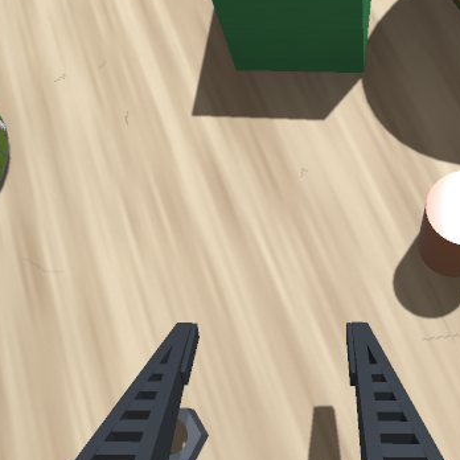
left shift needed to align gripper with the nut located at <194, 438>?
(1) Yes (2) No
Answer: 1
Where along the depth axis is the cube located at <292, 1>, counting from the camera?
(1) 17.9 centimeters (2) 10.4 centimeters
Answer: 1
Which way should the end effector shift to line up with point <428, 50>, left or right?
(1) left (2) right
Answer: 2
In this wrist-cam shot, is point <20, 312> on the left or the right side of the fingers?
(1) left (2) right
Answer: 1
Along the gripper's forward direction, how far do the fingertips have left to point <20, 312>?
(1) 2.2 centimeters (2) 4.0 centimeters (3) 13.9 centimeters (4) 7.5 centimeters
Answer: 2
